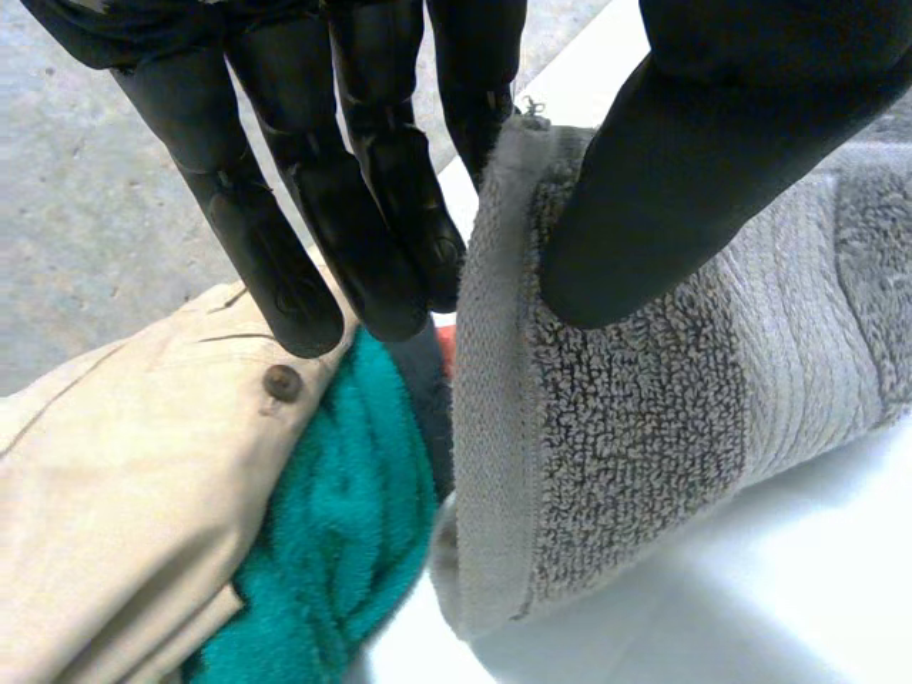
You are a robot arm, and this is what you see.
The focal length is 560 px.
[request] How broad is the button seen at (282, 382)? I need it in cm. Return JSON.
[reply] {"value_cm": 1.5}
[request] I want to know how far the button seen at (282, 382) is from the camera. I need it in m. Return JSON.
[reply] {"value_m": 0.225}
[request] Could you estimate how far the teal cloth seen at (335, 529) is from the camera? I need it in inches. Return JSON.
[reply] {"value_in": 8.8}
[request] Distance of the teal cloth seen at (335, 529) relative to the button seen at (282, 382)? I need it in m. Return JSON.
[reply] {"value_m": 0.063}
